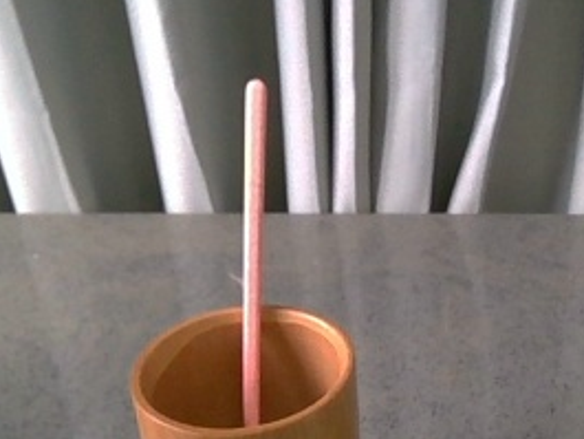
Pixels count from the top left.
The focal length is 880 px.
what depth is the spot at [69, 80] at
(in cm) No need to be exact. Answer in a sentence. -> In camera coordinates, the spot at [69, 80] has a depth of 72cm.
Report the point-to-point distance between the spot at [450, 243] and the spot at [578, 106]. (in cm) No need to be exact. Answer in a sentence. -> The distance of the spot at [450, 243] from the spot at [578, 106] is about 15cm.
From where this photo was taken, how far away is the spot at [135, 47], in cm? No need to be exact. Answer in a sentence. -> The depth of the spot at [135, 47] is 69cm.
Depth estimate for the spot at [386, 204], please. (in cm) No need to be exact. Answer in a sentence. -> The z-distance from the camera to the spot at [386, 204] is 72cm.
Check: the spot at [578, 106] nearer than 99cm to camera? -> yes
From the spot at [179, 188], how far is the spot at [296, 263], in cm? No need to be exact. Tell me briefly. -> Straight-line distance, the spot at [179, 188] to the spot at [296, 263]: 14cm.
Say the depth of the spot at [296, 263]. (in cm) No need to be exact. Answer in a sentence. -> From where the picture was taken, the spot at [296, 263] is about 65cm away.
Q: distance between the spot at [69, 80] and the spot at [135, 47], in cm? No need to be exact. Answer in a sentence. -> distance from the spot at [69, 80] to the spot at [135, 47] is roughly 7cm
